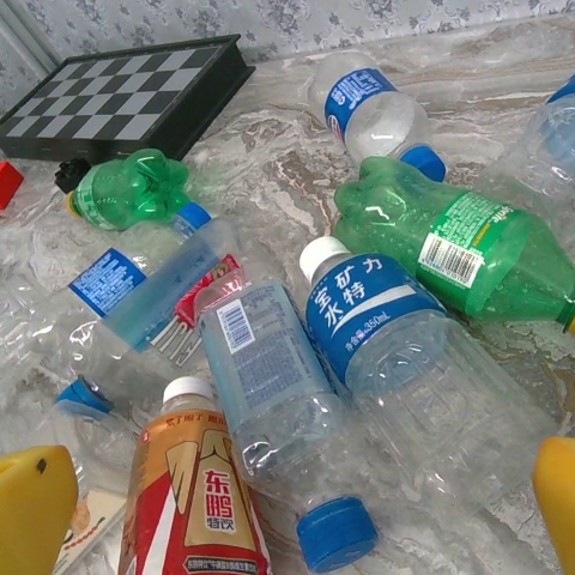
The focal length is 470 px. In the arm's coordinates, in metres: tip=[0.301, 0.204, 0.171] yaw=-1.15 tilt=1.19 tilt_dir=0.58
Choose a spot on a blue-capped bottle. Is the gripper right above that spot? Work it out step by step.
Blue-capped bottle: at (268, 383)
Spot straight below the gripper: below the picture
Error right in the picture ~ -0.053 m
Error up in the picture ~ 0.078 m
Picture right, in the arm's axes = (cos(yaw), sin(yaw)) = (cos(-1.15), sin(-1.15)) = (0.408, -0.913)
Picture up, in the arm's axes = (-sin(yaw), cos(yaw)) = (0.913, 0.408)
Move = error right * picture right + error up * picture up = -0.053 * (0.408, -0.913) + 0.078 * (0.913, 0.408) = (0.050, 0.080) m
Goal = tip + move = (0.301, 0.204) + (0.050, 0.080) = (0.351, 0.284) m
Distance to move = sqrt(0.050**2 + 0.080**2) = 0.094 m
Lined up (within 0.02 m)? 0.094 >= 0.02, so no
